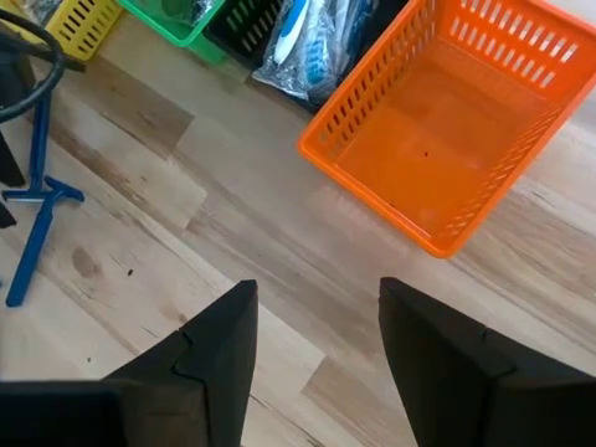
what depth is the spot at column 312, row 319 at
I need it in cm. 29.0 centimetres
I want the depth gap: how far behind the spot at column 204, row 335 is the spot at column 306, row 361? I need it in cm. 21.6 centimetres
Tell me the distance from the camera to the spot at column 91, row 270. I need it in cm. 32.9 centimetres
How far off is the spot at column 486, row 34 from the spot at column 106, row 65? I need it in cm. 31.0 centimetres
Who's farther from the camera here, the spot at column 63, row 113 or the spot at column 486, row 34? The spot at column 63, row 113
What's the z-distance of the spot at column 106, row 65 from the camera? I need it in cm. 35.6 centimetres
